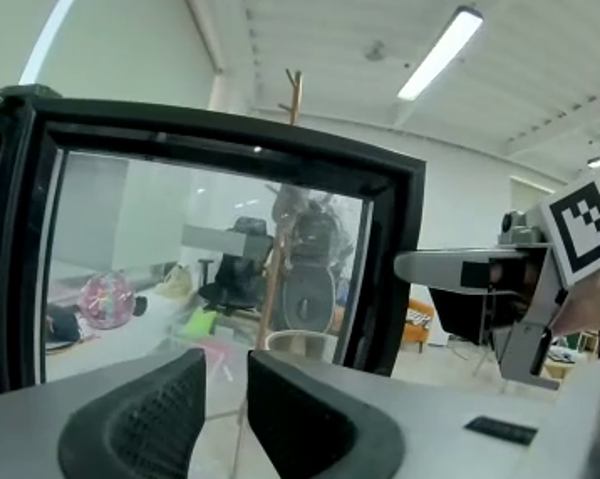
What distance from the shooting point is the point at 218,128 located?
0.171 metres

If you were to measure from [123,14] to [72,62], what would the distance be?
438 mm

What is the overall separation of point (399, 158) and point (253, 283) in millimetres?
164

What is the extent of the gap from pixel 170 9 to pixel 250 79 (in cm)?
167.4

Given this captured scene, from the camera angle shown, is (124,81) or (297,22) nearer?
(124,81)

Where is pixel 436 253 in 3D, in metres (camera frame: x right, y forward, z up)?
(0.101, 0.188, -0.011)

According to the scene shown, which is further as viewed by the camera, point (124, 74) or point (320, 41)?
point (320, 41)

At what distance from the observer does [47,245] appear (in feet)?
0.522

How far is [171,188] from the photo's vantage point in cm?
19.3

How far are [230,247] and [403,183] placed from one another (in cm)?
16.0

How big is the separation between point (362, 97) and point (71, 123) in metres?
3.552

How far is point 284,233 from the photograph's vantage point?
0.220 metres

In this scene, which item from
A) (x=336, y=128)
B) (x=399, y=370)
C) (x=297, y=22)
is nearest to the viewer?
(x=297, y=22)

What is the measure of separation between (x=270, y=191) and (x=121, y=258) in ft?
0.479

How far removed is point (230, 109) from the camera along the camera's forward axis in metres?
2.247

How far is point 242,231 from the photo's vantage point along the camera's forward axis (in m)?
0.211

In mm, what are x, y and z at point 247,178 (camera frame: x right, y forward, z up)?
(-44, 211, 53)

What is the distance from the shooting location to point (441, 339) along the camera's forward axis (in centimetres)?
303.2

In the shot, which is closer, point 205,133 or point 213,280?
point 205,133

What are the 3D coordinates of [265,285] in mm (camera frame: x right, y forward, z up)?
(-28, 216, -40)

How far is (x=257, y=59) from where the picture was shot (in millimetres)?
2445

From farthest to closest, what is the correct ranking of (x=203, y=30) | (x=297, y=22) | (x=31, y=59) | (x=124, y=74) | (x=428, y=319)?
1. (x=428, y=319)
2. (x=297, y=22)
3. (x=203, y=30)
4. (x=124, y=74)
5. (x=31, y=59)

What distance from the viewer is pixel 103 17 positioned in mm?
628
